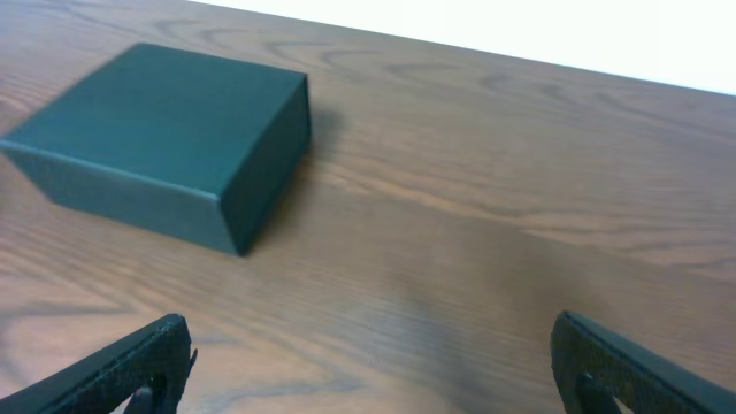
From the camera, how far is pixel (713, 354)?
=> 29.8 cm, roughly.
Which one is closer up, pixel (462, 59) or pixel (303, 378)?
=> Going with pixel (303, 378).
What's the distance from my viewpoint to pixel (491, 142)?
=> It's 45.2 cm away.
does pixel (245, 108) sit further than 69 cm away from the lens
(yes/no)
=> no
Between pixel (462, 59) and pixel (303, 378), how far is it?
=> It's about 50.2 cm.
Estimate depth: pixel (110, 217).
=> That's 34.8 cm.
